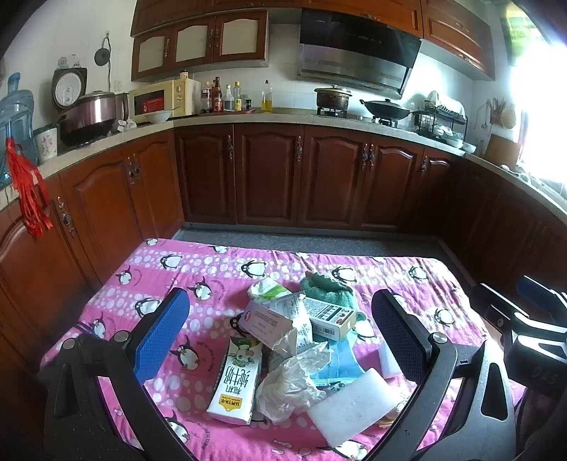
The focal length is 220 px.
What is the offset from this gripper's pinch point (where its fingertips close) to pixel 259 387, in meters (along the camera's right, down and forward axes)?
(-0.025, 0.155, 0.088)

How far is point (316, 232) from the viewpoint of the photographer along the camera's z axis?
4.858 ft

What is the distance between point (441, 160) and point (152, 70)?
2.199m

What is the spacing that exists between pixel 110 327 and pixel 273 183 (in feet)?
3.816

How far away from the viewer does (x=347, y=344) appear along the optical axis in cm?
26.2

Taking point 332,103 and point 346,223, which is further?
point 346,223

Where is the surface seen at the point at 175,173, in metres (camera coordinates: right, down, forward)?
(-0.663, -0.368, 1.231)

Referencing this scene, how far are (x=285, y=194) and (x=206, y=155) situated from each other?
546mm

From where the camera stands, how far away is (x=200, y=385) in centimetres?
23.3

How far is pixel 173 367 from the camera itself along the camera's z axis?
249mm

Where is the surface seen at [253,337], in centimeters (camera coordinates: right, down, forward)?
(-4.3, 16.3, 31.3)

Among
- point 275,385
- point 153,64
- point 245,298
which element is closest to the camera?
point 275,385

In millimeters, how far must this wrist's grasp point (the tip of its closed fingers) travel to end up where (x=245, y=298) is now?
273

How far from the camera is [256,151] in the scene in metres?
1.201

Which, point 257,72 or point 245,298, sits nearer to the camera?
point 245,298

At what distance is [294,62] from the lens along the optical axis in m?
1.321

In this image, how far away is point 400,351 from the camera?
7.5 cm

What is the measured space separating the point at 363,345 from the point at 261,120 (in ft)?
3.804

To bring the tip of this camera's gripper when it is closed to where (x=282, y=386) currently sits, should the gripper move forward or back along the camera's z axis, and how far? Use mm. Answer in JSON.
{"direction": "forward", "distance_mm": 79}

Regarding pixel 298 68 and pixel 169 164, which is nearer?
pixel 169 164

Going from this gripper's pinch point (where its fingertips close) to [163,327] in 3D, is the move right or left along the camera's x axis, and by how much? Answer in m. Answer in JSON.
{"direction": "left", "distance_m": 0.052}

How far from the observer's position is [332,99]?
117.3cm

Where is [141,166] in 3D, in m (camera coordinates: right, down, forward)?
(-0.680, -0.324, 0.879)

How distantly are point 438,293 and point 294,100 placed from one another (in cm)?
161.4

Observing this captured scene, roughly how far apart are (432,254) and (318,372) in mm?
1566

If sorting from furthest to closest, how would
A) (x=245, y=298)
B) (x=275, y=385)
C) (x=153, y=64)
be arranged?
1. (x=153, y=64)
2. (x=245, y=298)
3. (x=275, y=385)

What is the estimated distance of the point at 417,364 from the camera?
61mm
